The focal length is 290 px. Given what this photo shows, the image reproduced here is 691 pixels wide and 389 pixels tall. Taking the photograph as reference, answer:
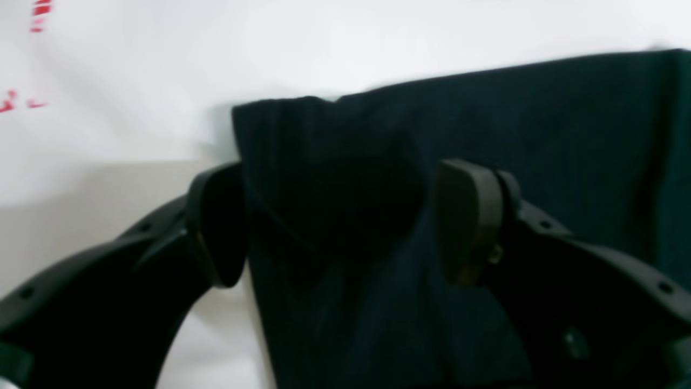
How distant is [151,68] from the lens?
0.417 feet

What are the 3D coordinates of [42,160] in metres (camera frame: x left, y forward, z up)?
(0.133, 0.124, 0.016)

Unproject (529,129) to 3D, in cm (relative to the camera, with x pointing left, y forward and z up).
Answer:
(-9.3, 15.2, 3.5)

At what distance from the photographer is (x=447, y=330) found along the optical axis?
14.6 cm

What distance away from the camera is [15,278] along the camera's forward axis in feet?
0.41

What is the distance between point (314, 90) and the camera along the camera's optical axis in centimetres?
13.6

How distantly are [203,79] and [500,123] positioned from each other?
14.4 cm

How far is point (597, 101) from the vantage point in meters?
0.15

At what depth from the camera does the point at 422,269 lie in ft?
0.47

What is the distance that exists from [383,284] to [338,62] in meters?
0.11

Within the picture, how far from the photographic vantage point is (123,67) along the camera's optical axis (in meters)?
0.13

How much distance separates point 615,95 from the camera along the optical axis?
152 millimetres

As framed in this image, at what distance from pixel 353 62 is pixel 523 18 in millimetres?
89

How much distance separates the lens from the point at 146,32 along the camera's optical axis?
12.5cm

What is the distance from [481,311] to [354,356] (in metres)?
0.07

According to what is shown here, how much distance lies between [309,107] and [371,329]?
108 millimetres

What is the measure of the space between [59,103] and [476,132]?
19.1cm

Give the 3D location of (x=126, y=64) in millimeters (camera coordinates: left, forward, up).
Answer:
(98, 126, 58)
